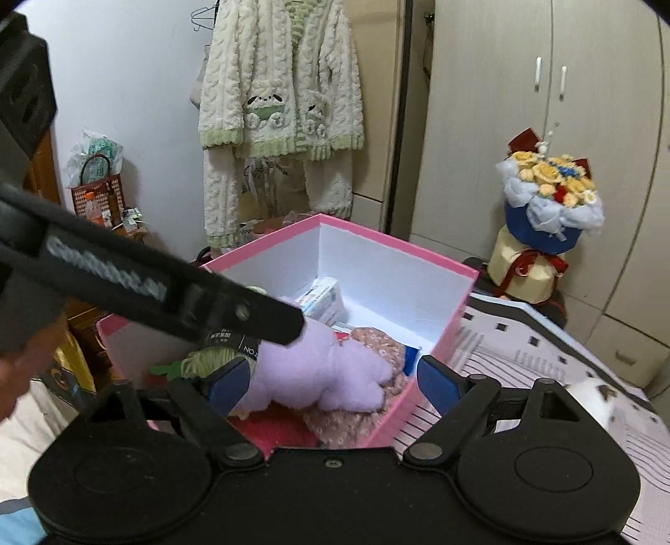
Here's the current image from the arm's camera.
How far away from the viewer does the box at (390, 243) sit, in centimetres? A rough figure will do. Close to 33 cm.
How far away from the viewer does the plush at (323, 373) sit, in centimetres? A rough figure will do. Close to 22 cm.
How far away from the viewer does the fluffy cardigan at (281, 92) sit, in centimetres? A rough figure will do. Close to 77 cm.
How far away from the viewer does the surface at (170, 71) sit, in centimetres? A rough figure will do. Close to 97 cm.
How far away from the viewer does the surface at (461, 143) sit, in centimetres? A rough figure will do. Close to 78 cm.
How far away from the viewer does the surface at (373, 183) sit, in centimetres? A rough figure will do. Close to 115 cm.
